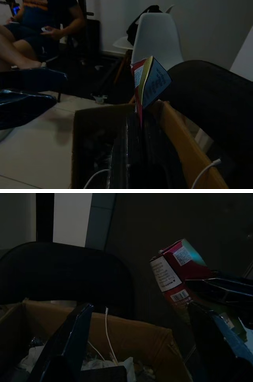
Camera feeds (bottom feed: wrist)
Prompt: Can you tell me which is farther away, the red carton at [173, 270] or the box wall at [134, 336]? Tell me briefly.
Response: The more distant is the box wall.

Prompt: I'm wondering how far the box wall at [134, 336] is from the red carton at [173, 270]. Tell me briefly.
Response: It's about 350 mm.

Prompt: Determine whether point [43, 355] is positioned at a distance of less than 40 mm from the camera.
Response: No.

Prompt: Could you estimate how far point [143, 363] is from the camera? Tell me briefly.
Response: Close to 546 mm.

Prompt: Range to point [162, 358]? Tell me briefly.
Response: Roughly 509 mm.

Prompt: What distance is there between point [67, 209] and point [43, 355]? Tell me briefly.
Response: My estimate is 556 mm.

Prompt: Point [123, 257] is it farther from camera than point [95, 204]?
Response: Yes.

